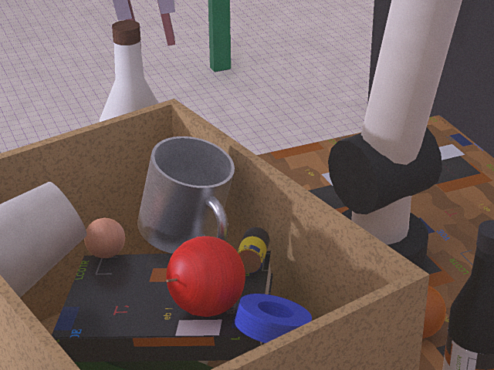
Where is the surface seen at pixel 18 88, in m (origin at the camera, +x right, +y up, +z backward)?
(-0.738, 0.313, -3.239)

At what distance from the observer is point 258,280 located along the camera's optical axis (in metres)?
0.93

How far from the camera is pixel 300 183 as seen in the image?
1378mm

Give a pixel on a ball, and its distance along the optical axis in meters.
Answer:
[104,238], 0.966 meters

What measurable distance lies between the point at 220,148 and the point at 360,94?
7.305 feet

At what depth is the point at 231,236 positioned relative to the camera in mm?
1082

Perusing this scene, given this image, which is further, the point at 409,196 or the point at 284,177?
the point at 409,196

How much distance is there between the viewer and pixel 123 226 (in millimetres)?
1135

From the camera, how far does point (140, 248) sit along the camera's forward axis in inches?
45.91

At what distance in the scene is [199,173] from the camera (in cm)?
103.3

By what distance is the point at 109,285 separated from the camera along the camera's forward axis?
95.0cm

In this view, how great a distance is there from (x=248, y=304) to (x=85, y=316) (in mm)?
161

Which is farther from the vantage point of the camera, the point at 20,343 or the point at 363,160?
the point at 363,160

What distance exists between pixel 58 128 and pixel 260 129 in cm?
60.6

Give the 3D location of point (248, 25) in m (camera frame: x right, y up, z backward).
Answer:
(0.007, 0.585, -3.669)

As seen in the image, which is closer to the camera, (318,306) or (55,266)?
(318,306)

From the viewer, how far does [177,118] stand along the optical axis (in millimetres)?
1098

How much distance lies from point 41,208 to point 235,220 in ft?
0.80
